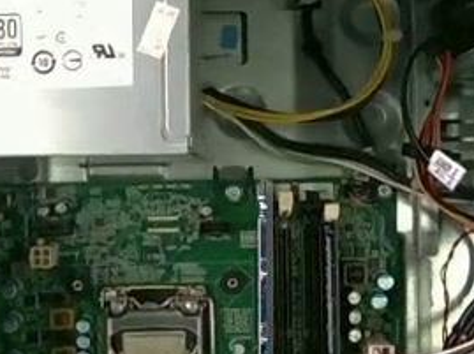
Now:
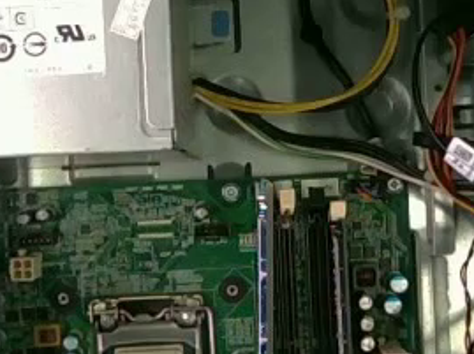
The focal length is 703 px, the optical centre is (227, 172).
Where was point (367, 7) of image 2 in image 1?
[364, 27]
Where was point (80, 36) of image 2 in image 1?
[111, 54]
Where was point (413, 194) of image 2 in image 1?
[401, 200]
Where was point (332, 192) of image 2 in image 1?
[326, 196]
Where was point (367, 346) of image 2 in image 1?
[354, 337]
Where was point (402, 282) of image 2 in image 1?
[389, 280]
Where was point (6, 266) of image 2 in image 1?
[26, 254]
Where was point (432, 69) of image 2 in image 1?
[422, 86]
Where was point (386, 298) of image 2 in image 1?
[373, 294]
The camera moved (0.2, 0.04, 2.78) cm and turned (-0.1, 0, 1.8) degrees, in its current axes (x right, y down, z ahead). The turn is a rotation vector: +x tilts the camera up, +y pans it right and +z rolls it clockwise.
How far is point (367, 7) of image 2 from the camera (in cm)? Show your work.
Match in image 1: (364, 27)
Lens distortion: small
With the camera's turn undone = (364, 27) rotated by (0.1, 0, -1.8) degrees = (359, 21)
Disparity in y = 21 - 7 = 14 px
Pixels from centre = 21 - 172 = -151 px
Depth = (focal length * move down - pixels from centre * move ahead) / disparity = (703 * 0.04 - (-151) * 2.78) / 14 = (28.12 - (-419.78)) / 14 = 447.9 / 14 = 32.0 cm
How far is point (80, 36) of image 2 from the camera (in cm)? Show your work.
Match in image 1: (111, 54)
Lens distortion: small
With the camera's turn undone = (111, 54) rotated by (0.1, 0, -1.8) degrees = (107, 56)
Disparity in x = 107 - 80 = 27 px
Pixels from centre = 107 - 227 = -120 px
Depth = (focal length * move right - pixels from centre * move ahead) / disparity = (703 * 0.2 - (-120) * 2.78) / 27 = (140.6 - (-333.6)) / 27 = 474.2 / 27 = 17.6 cm
